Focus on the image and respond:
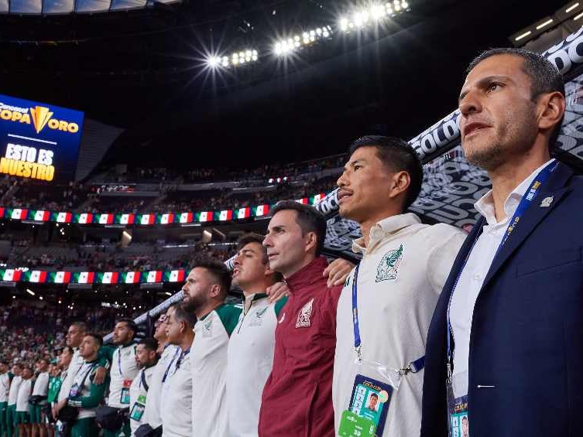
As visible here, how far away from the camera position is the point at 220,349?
148 inches

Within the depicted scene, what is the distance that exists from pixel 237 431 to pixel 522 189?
216cm

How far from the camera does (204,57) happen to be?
2517cm

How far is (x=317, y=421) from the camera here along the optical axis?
228 cm

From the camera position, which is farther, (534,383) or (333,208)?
(333,208)

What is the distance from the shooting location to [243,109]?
2715cm

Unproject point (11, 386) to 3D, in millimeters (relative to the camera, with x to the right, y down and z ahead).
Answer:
(-6433, 3860, 12498)

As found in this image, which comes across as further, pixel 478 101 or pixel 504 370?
pixel 478 101

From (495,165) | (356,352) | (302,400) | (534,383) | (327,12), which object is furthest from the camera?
(327,12)

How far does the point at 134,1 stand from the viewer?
21.7 metres

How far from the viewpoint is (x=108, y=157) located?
34.5m

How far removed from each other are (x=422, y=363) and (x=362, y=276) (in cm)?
47

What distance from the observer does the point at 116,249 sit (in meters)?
32.0

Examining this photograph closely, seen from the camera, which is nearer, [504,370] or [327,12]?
[504,370]

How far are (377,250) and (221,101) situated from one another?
26.5 meters

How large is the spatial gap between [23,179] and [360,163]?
34.8 metres

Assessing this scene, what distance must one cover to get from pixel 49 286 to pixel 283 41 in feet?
65.6

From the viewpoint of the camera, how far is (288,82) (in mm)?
24122

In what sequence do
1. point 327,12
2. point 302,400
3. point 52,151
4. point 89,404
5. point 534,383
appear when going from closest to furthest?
point 534,383 < point 302,400 < point 89,404 < point 327,12 < point 52,151

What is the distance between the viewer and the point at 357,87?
2384 centimetres

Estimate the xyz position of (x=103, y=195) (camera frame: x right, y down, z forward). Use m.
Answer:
(-11.51, -1.42, 33.17)

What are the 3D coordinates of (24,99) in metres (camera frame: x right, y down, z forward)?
(-14.07, -6.29, 28.67)

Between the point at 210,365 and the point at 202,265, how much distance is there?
116 centimetres
